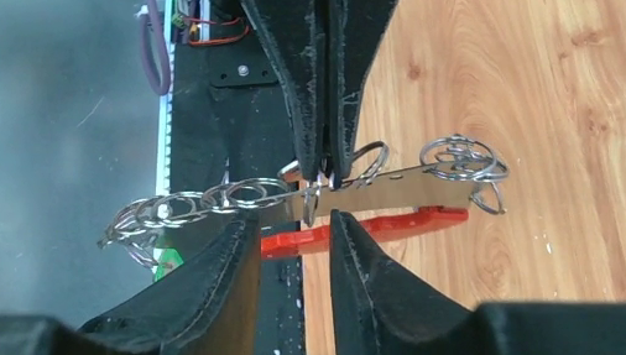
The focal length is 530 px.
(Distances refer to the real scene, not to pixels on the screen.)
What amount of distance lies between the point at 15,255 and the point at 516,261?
446 millimetres

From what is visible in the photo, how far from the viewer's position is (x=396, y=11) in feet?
1.738

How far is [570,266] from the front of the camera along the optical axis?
0.455m

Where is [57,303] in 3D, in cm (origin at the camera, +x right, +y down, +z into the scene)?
(-22.6, 11.2, 46.4)

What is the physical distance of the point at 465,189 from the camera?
169 mm

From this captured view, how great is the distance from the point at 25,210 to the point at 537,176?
0.471 meters

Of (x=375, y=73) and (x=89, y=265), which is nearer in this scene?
(x=89, y=265)

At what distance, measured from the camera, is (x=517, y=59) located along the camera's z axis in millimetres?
509

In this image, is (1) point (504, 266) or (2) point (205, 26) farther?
(2) point (205, 26)

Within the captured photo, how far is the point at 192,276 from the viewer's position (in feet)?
0.319

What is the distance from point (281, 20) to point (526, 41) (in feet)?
1.522

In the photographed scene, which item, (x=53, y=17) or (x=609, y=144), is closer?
(x=609, y=144)

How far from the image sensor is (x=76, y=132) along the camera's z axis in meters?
0.508

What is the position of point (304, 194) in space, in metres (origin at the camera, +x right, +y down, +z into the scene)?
(-0.003, 0.005, 0.167)

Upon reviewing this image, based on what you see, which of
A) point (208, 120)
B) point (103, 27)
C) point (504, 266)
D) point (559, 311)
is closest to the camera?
point (559, 311)

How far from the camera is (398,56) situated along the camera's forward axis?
0.517m

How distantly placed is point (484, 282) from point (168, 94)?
337 mm

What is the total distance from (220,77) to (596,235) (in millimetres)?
367

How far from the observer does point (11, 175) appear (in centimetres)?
50.0

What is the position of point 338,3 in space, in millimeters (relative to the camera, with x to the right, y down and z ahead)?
(5, -38, 114)

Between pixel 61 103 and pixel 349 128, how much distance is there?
0.459 metres

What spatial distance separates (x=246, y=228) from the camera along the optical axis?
12.9cm

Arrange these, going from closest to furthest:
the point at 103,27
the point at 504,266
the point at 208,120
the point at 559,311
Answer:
the point at 559,311, the point at 504,266, the point at 208,120, the point at 103,27
